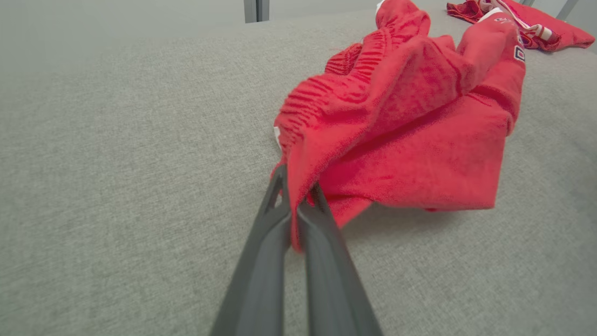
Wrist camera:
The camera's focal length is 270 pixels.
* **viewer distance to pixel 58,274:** 0.126 m
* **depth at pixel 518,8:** 0.385 m
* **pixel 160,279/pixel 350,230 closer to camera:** Pixel 160,279
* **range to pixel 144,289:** 0.126 m
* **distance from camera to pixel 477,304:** 0.139 m
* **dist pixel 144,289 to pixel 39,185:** 0.101 m
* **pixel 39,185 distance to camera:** 0.156 m
